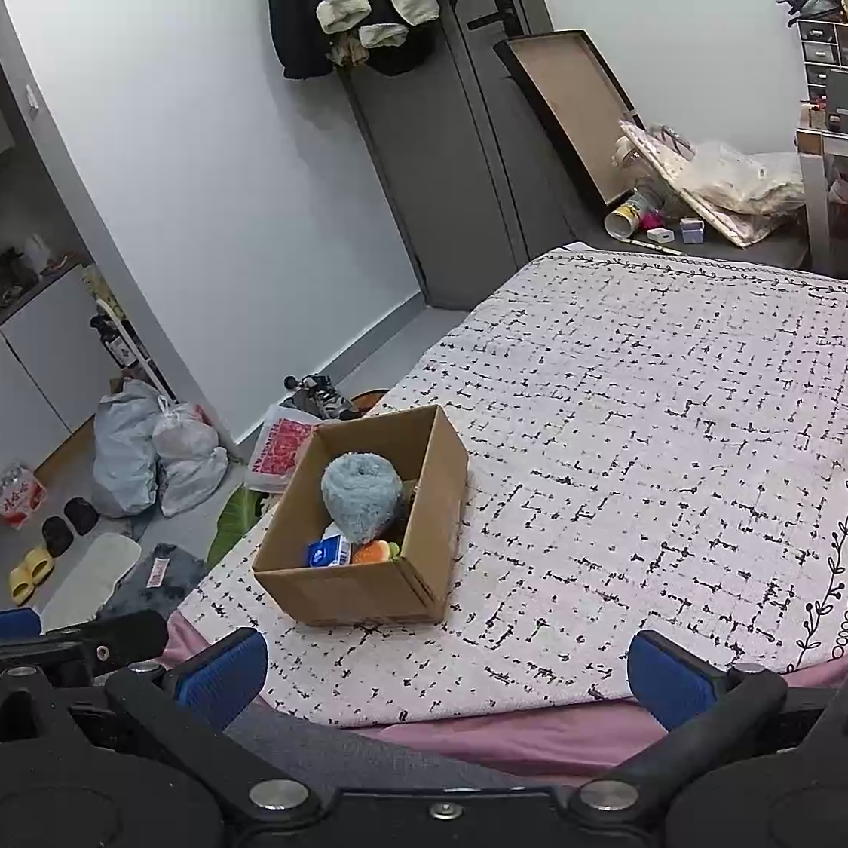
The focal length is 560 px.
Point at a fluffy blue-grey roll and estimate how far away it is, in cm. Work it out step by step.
Pixel: (359, 494)
Edge pixels: (341, 454), (384, 531)
Apparent size = √((384 - 341)² + (531 - 454)²) = 88 px
Physical size ≈ 8.6 cm
Distance from the camera = focal length × physical size / apparent size = 560 × 8.6 / 88 = 54.7 cm
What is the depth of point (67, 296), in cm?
191.3
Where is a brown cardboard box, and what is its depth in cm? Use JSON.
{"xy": [354, 592], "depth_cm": 45.4}
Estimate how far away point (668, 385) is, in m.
0.58
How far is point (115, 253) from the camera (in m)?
1.15
